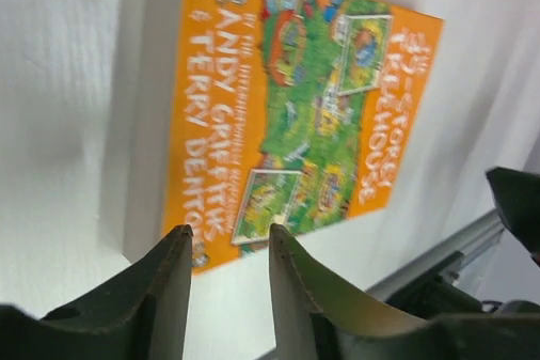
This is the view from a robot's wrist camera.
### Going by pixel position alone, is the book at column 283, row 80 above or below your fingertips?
Above.

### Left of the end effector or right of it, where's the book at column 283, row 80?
Right.

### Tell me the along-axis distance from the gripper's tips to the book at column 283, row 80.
About 70 mm.

